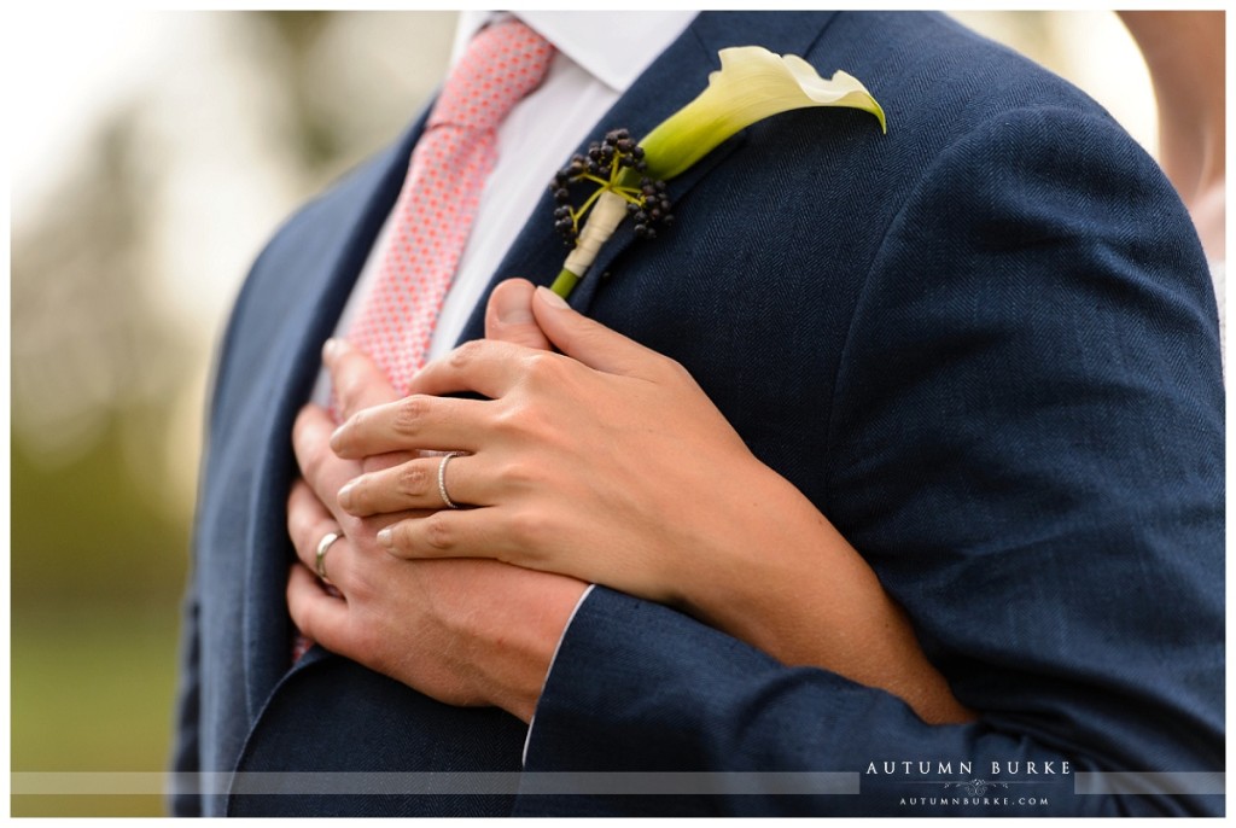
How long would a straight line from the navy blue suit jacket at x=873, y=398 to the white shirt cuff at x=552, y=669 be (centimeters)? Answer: Around 18.5 centimeters.
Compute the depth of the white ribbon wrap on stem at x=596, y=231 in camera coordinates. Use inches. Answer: Around 30.0 inches.
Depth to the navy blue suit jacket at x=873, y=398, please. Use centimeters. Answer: Around 68.7 centimeters.
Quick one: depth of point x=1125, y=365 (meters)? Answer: Around 0.655 meters.
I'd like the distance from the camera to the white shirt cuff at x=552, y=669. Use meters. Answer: Around 0.692 meters.
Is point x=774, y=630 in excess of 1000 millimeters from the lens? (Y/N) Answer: N.
